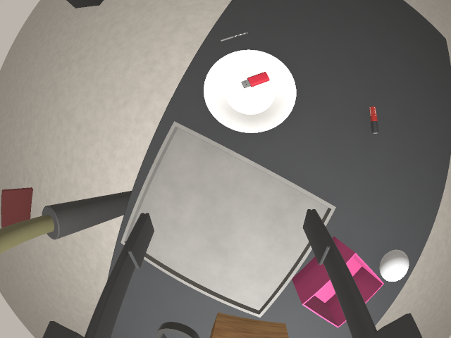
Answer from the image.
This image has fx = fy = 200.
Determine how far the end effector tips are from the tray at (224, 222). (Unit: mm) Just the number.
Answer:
223
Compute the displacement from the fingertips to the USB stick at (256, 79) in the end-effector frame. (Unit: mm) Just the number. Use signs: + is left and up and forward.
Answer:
[-50, 74, 257]
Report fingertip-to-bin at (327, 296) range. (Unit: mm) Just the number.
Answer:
360
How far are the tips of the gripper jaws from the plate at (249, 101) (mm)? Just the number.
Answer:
257
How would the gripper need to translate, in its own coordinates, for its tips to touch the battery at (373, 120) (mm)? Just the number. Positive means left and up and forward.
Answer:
[-273, 30, 212]
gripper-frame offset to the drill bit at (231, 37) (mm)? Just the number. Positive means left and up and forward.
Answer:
[-11, 160, 314]
